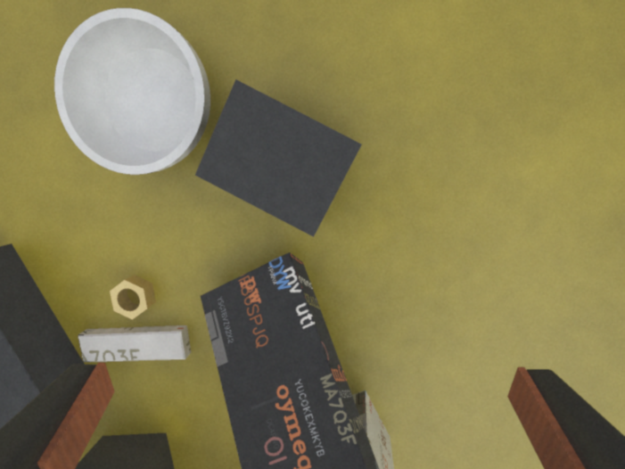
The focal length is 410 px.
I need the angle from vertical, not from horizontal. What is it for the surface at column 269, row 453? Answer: ~57°
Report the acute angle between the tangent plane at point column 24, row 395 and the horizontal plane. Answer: ~0°
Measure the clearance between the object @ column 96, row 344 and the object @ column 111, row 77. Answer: ~8.5 centimeters
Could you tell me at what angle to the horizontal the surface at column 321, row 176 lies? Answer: ~0°
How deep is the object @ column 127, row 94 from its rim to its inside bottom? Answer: ~2.1 centimeters
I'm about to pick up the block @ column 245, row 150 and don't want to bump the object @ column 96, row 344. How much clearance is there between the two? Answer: ~8.7 centimeters
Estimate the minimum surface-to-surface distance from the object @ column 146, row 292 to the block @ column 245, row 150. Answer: ~7.5 centimeters
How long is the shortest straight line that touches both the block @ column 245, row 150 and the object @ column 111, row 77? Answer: ~1.2 centimeters
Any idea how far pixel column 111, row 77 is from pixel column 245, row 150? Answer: ~9.3 centimeters
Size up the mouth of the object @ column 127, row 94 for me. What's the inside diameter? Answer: ~6.2 centimeters
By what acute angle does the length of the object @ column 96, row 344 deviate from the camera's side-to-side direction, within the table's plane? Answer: ~5°
